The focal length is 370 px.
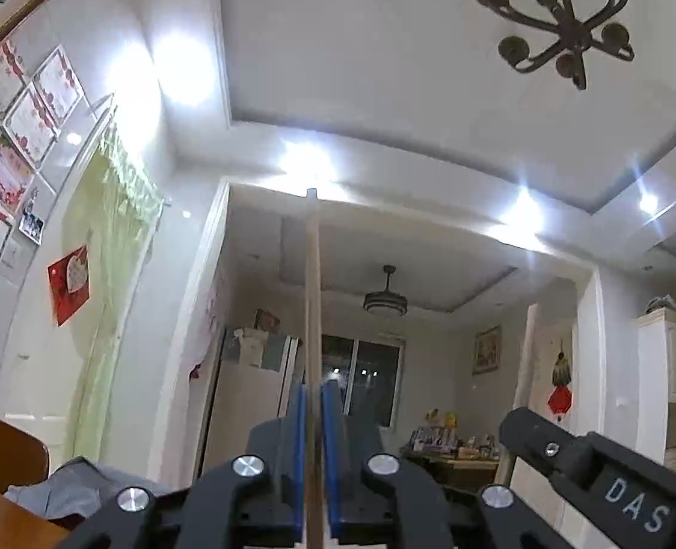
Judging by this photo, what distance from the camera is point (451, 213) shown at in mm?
2486

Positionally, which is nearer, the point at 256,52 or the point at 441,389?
the point at 256,52

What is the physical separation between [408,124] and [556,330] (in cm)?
229.8

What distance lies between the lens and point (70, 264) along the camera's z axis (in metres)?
1.411

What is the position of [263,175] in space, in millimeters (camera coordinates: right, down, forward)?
(-498, -678, 2417)

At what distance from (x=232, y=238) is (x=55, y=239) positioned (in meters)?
2.014

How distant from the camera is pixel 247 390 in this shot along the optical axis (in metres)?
3.243

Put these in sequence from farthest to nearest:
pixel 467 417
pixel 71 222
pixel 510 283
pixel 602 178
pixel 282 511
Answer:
pixel 467 417 > pixel 510 283 > pixel 602 178 > pixel 71 222 > pixel 282 511

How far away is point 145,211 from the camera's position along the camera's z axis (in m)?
1.923

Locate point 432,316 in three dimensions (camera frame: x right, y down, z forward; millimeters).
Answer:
(1205, 524, 4602)

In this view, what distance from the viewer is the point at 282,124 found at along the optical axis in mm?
2132

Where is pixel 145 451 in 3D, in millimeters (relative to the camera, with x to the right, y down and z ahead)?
(-1073, 986, 1699)

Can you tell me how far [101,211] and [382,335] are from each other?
146.33 inches

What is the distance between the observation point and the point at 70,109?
1035mm

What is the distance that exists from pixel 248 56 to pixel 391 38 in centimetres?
74.1

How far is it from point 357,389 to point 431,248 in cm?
205.9

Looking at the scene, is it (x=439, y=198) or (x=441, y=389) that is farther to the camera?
(x=441, y=389)

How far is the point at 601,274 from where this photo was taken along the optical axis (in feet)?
8.130

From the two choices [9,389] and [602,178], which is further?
[602,178]

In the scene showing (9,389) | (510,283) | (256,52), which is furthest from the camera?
(510,283)

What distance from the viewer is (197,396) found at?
8.465 ft

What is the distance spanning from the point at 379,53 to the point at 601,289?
7.792 ft

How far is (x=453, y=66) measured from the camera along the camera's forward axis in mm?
1556
